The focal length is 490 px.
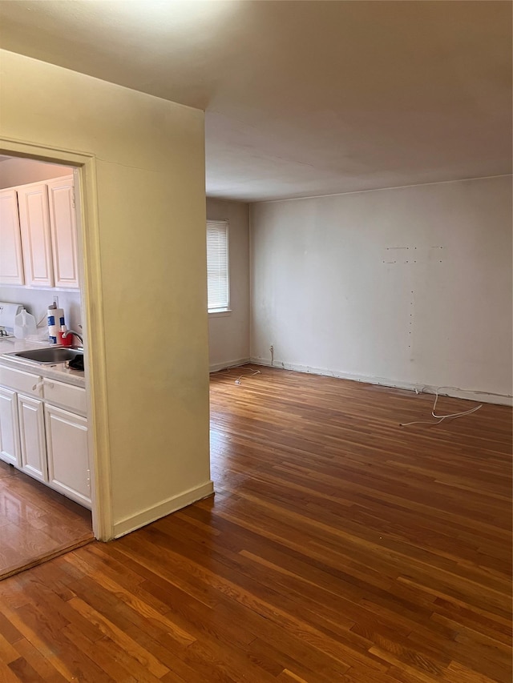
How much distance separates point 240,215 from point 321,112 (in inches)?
172

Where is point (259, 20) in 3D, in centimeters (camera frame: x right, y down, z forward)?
(1, -126, 193)

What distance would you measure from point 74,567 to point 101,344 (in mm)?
1176

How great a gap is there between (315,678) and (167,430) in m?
1.61

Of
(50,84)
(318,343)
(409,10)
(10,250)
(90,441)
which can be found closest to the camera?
(409,10)

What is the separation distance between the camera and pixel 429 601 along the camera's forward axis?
233cm

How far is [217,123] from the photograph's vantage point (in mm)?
3291

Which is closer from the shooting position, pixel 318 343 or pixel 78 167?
pixel 78 167

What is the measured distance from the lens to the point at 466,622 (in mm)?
2184

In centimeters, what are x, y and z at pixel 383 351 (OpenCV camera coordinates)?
(163, 13, 634)

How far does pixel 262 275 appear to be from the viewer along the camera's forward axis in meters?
7.49

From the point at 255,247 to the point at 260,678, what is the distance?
20.5 ft

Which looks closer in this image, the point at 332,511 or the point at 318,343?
the point at 332,511

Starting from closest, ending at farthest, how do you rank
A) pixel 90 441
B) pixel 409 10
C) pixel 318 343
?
pixel 409 10 < pixel 90 441 < pixel 318 343

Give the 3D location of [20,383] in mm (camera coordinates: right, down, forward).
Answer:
(-1652, 292, 3451)

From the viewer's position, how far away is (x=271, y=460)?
402cm

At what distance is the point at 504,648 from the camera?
6.67 feet

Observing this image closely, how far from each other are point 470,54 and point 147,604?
2.94m

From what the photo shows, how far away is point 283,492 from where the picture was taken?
344cm

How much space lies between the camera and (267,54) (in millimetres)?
2240

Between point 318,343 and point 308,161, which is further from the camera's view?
point 318,343

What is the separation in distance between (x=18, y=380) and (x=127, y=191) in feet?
5.42

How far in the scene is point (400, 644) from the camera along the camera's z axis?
206 cm
